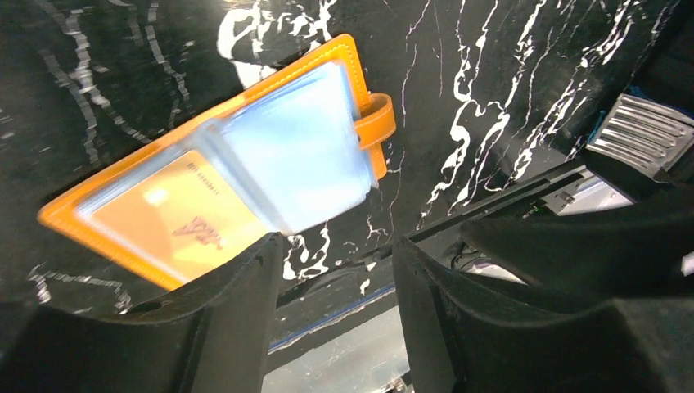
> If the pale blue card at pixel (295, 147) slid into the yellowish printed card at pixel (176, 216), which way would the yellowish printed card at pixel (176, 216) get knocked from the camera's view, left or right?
Left
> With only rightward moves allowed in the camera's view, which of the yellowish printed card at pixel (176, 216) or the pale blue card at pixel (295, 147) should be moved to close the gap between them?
The yellowish printed card
